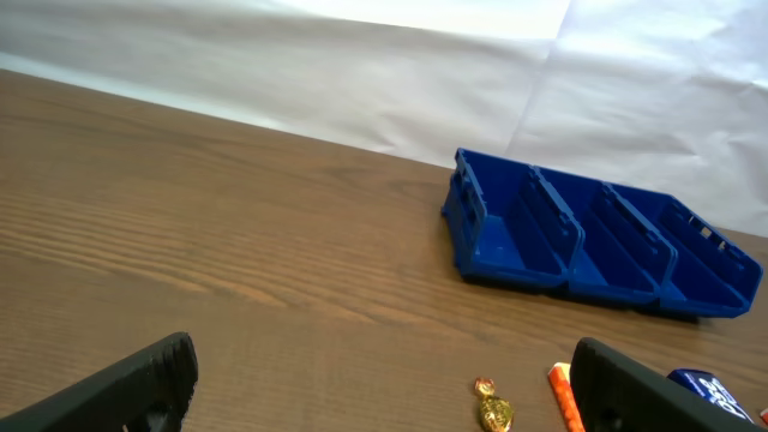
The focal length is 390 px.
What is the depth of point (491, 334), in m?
0.339
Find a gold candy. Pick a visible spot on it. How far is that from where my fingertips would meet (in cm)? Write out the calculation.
Where the fingertips would meet: pixel (376, 361), depth ≈ 9.6 cm
Gold candy: pixel (492, 409), depth ≈ 26.9 cm
Ahead = object depth − fingertip depth = 26.9 − 9.6 = 17.3 cm
Right of the fingertips ≈ 8.1 cm
Down from the fingertips ≈ 9.8 cm
Distance = √(ahead² + right² + down²) = √(17.3² + 8.1² + 9.8²) = 21.5 cm
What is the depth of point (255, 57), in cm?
54.6
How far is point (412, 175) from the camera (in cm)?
57.3
